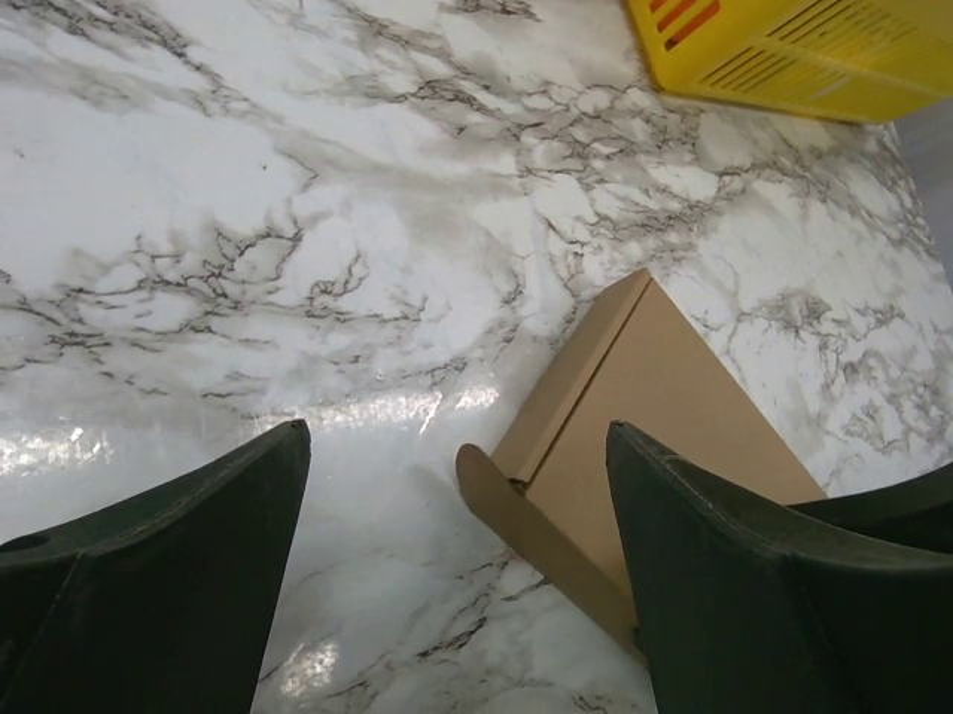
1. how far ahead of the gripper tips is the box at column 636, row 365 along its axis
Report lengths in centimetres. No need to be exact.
~8 centimetres.
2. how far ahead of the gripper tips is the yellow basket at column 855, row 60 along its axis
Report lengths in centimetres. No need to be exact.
~34 centimetres.
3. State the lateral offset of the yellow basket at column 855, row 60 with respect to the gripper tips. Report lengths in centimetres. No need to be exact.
Right: 27 centimetres.
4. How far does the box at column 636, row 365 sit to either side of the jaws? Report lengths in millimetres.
Right: 76 millimetres.
